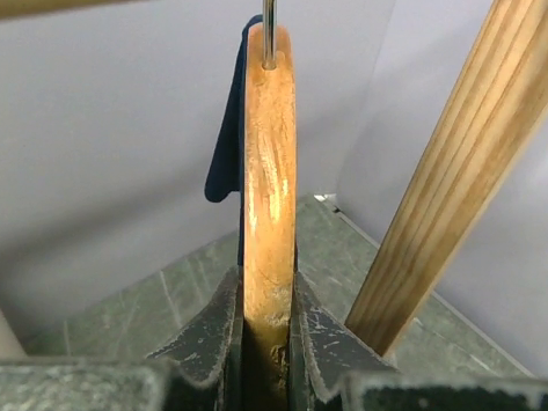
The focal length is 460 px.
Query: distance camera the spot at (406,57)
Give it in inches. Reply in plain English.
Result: About 25.9 in from the camera.
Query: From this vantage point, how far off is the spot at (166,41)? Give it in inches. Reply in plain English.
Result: Around 18.6 in.
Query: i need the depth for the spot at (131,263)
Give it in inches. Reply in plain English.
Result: Somewhere near 25.6 in.
